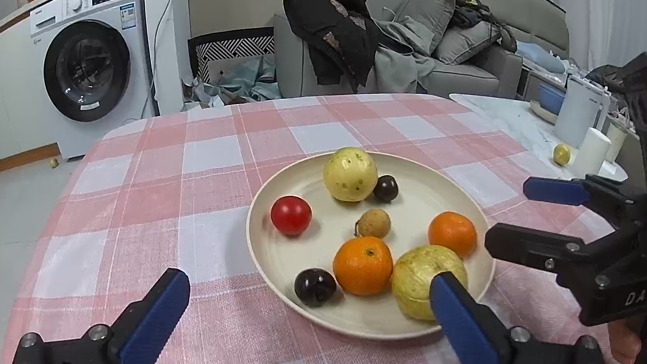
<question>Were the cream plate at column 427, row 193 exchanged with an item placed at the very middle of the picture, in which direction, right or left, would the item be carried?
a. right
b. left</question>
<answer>a</answer>
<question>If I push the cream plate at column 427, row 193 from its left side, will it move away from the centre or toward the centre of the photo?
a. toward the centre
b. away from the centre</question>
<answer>b</answer>
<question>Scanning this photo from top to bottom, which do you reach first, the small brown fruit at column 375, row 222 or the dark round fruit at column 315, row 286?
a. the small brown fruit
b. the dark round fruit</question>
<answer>a</answer>
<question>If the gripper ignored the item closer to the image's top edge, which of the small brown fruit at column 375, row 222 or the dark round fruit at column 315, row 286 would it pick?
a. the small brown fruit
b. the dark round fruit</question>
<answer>b</answer>
